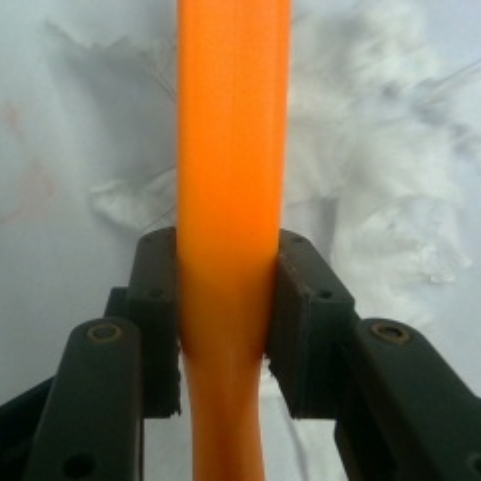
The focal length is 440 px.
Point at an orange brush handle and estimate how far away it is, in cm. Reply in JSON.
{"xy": [233, 31], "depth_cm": 8.0}
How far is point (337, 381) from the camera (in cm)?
7.7
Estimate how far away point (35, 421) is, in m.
0.067
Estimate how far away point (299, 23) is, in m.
0.181
